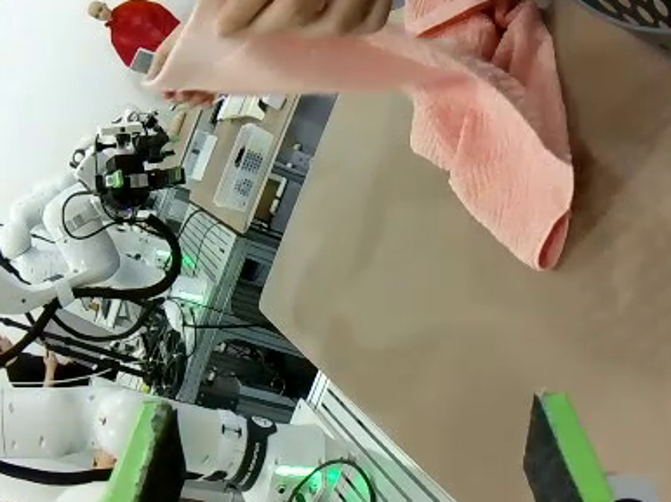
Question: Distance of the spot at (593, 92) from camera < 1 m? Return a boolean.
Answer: true

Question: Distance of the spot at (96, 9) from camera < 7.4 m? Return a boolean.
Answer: true

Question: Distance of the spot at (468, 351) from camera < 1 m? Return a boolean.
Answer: true

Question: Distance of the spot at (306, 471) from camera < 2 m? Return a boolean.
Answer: true

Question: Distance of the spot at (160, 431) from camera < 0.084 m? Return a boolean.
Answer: false

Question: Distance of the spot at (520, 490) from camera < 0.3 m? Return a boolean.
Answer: false

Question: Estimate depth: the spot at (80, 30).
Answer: It's about 3.531 m away.

